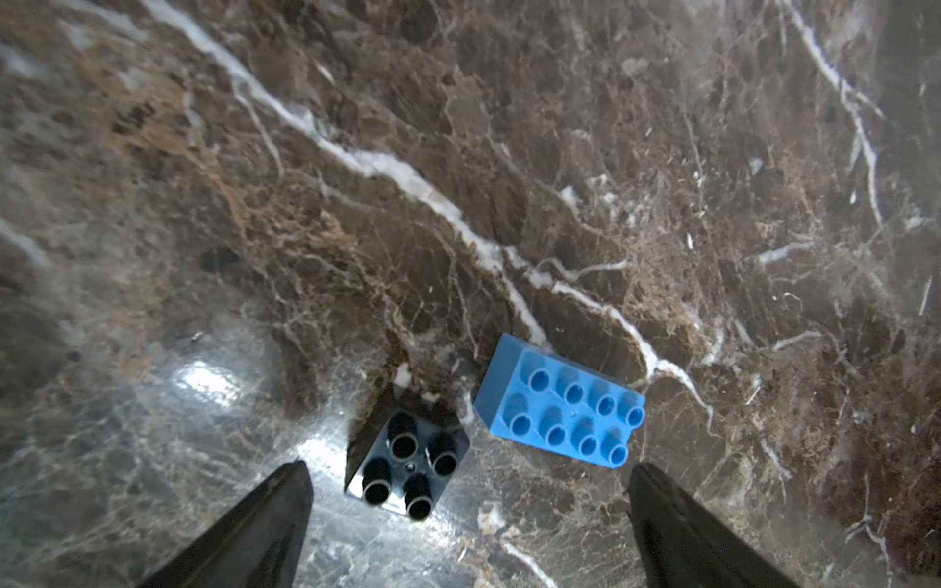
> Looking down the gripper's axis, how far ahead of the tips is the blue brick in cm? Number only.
3.0
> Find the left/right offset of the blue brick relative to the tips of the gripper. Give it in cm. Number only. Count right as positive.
+3.0
